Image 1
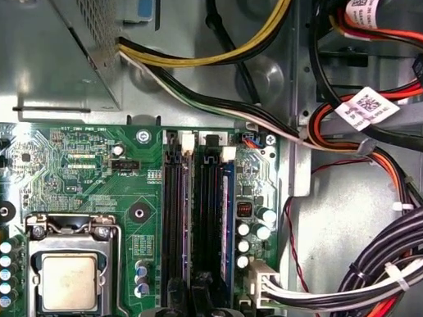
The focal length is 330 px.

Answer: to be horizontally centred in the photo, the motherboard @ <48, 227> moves right.
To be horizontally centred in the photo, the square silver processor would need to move right.
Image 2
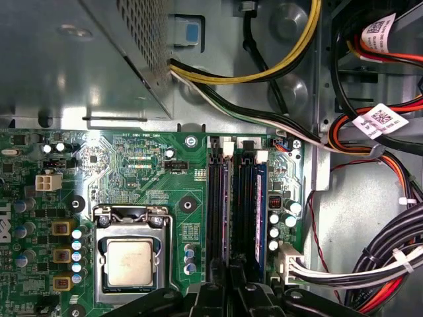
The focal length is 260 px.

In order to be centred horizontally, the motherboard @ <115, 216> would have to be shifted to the right.
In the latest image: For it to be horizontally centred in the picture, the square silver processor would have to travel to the right.
